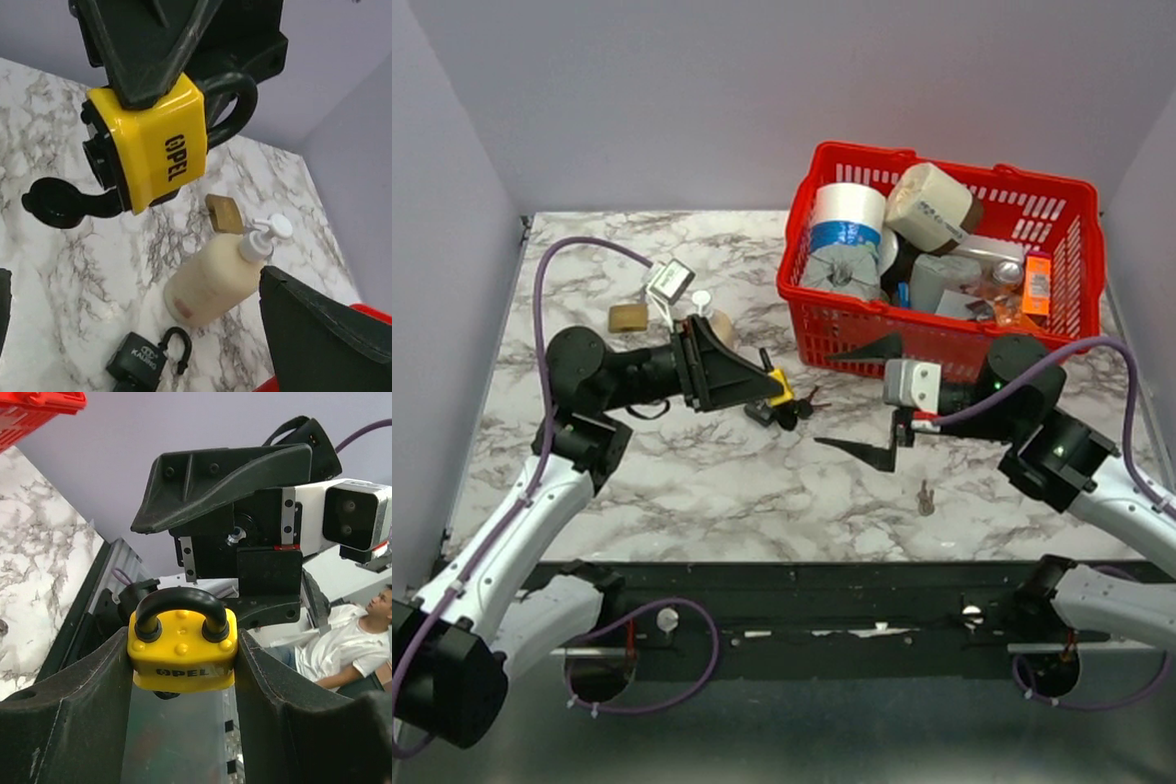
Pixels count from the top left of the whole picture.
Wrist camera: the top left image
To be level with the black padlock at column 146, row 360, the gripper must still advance 10 centimeters.
